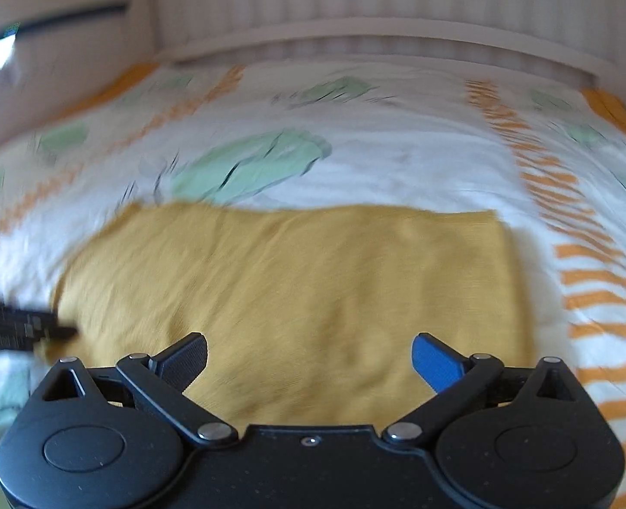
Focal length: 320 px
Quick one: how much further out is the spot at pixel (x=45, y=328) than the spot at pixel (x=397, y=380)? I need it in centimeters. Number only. 2.4
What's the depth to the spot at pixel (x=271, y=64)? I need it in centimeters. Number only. 100.8
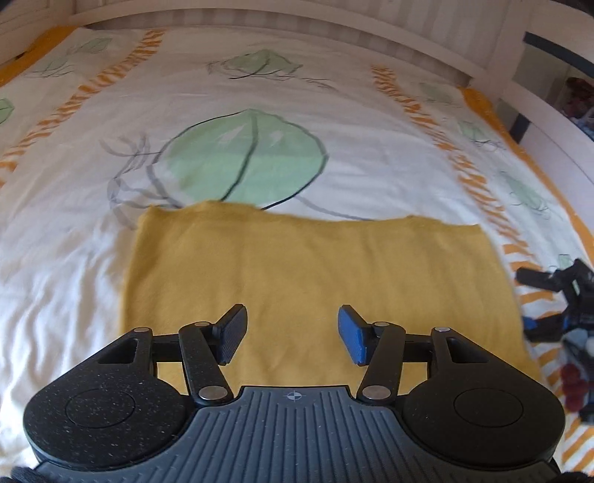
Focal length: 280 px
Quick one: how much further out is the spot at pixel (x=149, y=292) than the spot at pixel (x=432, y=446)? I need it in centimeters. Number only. 16.0
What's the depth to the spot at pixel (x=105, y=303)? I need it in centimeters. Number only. 19.0
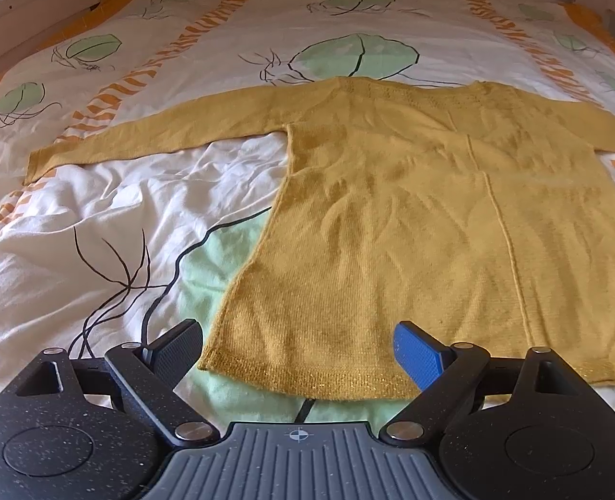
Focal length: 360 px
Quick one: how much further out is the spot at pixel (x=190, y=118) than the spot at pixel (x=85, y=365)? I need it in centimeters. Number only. 36.5
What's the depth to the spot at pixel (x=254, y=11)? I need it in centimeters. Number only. 87.7
